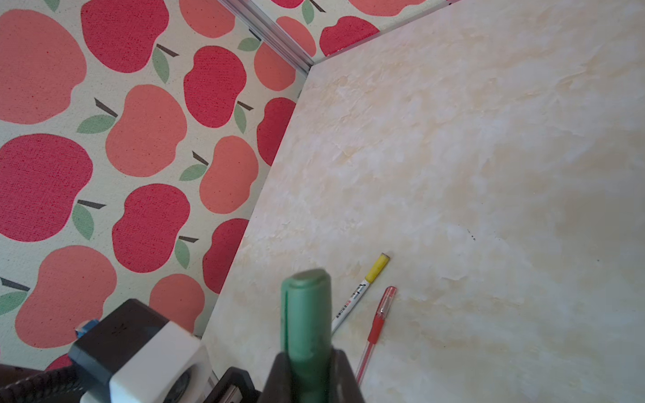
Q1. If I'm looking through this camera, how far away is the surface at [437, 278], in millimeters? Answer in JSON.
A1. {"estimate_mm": 346}

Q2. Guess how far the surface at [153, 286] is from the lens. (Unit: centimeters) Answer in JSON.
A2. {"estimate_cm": 65.4}

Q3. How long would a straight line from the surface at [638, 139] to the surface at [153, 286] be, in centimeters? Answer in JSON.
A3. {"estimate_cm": 78.6}

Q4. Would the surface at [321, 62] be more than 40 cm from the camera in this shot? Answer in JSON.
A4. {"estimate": true}

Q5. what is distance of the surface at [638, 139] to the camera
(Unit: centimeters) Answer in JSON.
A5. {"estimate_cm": 26.9}

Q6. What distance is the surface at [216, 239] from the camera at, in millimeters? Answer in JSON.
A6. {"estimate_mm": 735}

